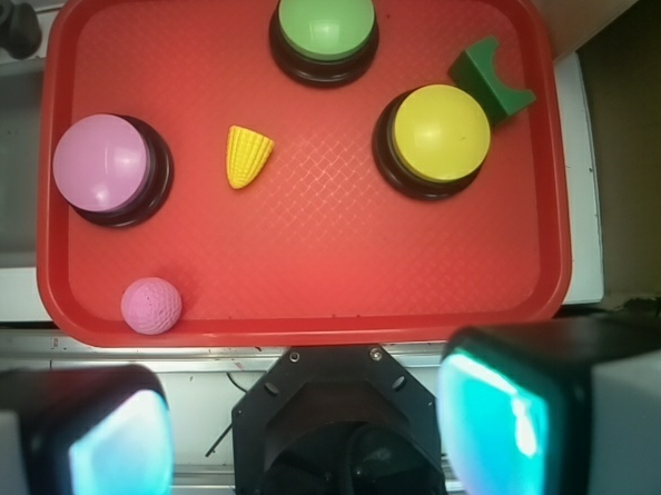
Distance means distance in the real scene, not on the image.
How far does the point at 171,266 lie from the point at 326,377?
14.1 cm

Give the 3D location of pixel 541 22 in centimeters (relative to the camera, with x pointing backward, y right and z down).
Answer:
(-30.2, 17.9, -19.0)

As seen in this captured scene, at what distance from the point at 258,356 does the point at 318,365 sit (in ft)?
0.157

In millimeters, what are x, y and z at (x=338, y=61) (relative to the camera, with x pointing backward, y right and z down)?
(-268, 7, -136)

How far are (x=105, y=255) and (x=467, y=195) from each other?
0.285 m

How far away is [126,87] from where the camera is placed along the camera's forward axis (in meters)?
0.274

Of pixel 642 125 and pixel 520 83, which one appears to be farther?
pixel 520 83

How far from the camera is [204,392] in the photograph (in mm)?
268

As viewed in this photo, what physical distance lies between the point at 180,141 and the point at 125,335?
151 millimetres

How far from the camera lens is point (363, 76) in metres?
0.292

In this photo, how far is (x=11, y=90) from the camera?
272mm

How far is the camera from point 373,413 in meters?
0.206

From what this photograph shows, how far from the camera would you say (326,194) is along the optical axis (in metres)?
0.283

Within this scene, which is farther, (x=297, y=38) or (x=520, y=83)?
(x=520, y=83)

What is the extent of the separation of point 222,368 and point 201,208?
0.122 metres

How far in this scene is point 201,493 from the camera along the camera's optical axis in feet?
0.858

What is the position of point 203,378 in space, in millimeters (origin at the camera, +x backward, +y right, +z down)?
(-269, -96, 99)

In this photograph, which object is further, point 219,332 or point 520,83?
point 520,83

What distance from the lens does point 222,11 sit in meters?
0.285

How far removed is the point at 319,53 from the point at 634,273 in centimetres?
29.1

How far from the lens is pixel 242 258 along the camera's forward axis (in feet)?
0.898
